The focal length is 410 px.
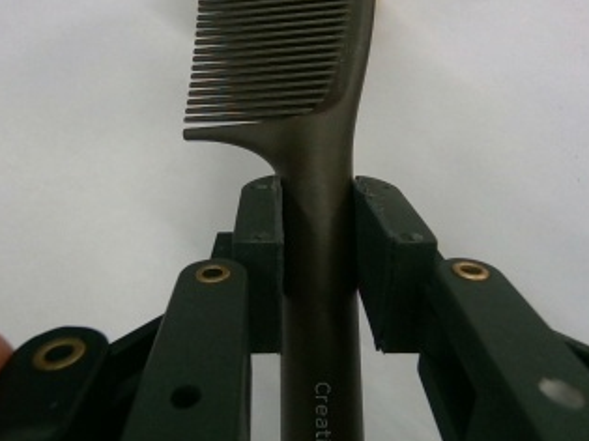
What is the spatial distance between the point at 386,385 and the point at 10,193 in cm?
18.5

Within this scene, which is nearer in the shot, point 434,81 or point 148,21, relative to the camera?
point 434,81

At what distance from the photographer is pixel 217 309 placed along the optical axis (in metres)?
0.064

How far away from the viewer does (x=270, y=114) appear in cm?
9.2

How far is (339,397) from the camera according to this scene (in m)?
0.088

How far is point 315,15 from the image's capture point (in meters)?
0.096

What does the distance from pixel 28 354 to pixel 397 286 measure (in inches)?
2.42

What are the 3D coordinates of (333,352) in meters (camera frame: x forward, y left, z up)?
(0.089, -0.009, -0.029)

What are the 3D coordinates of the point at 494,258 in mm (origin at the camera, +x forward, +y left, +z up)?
(174, -85, -16)

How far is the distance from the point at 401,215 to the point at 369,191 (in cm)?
1.3

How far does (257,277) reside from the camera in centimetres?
7.8

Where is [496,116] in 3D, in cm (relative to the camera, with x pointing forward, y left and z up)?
(21.8, -10.8, 5.6)

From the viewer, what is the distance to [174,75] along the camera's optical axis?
22.9 centimetres

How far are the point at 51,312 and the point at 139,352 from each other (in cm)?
11.4

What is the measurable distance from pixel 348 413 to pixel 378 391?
0.208ft

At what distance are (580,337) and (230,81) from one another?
160 millimetres

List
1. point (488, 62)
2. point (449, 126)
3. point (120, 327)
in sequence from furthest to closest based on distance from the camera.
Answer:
point (488, 62), point (449, 126), point (120, 327)

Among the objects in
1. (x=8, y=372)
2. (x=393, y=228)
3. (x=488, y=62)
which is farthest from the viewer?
(x=488, y=62)

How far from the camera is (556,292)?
0.547 ft

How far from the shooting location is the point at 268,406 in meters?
0.142

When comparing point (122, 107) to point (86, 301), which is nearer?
point (86, 301)

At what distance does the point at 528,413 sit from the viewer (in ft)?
0.149
